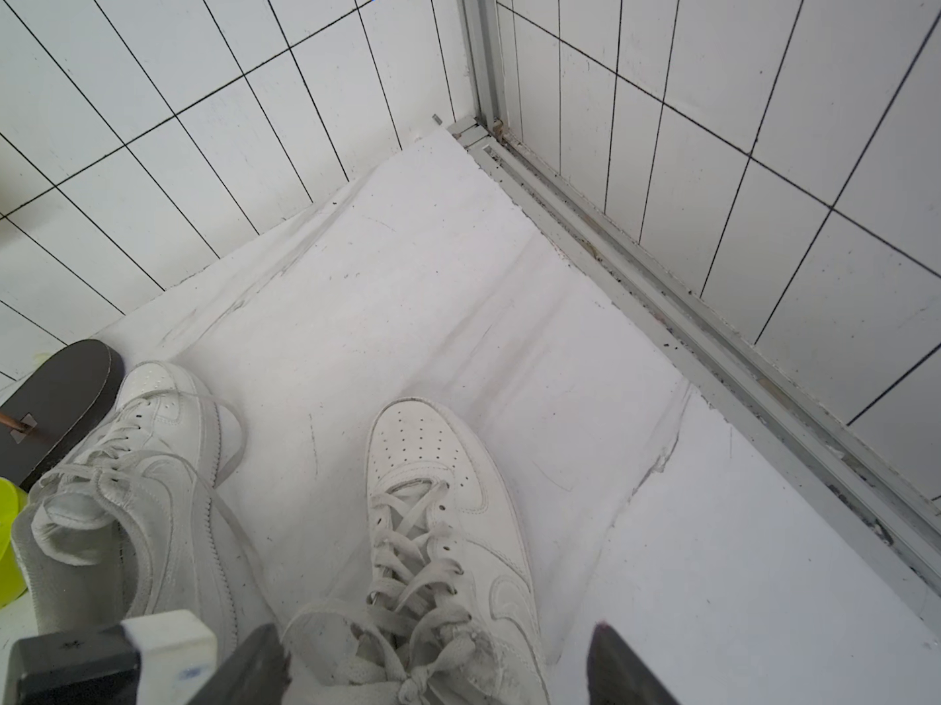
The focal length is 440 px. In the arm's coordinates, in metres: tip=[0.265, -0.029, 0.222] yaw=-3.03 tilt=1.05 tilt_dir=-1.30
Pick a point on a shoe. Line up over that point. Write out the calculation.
Shoe: pixel (149, 472)
Spot straight below the gripper: (513, 676)
Error right in the image ≈ -0.258 m
Error up in the image ≈ 0.123 m
Image right, in the arm's axes = (cos(yaw), sin(yaw)) = (cos(-3.03), sin(-3.03)) = (-0.994, -0.111)
Image up, in the arm's axes = (-sin(yaw), cos(yaw)) = (0.111, -0.994)
Move = error right × image right + error up × image up = -0.258 × (-0.994, -0.111) + 0.123 × (0.111, -0.994) = (0.270, -0.094) m
New position = tip + move = (0.265, -0.029) + (0.270, -0.094) = (0.535, -0.123) m
Distance to move = √(0.270² + (-0.094)²) = 0.286 m
Lined up already (within 0.02 m)? 0.286 ≥ 0.02, so no
